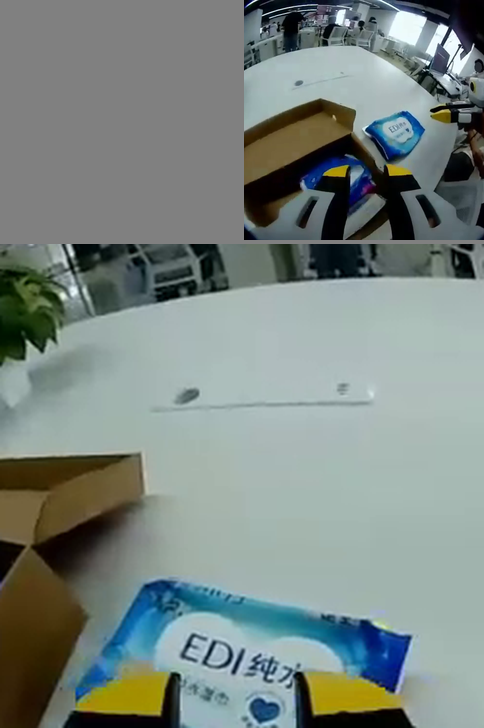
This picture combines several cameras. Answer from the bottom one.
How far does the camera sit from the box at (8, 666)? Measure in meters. 0.216 meters.
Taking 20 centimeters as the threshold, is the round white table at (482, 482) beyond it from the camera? Yes.
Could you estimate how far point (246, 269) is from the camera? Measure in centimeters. 287.5 centimeters.
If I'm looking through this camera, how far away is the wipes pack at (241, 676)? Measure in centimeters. 20.8 centimeters.
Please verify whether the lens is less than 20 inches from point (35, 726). Yes.
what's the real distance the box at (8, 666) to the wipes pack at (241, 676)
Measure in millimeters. 153 millimeters.
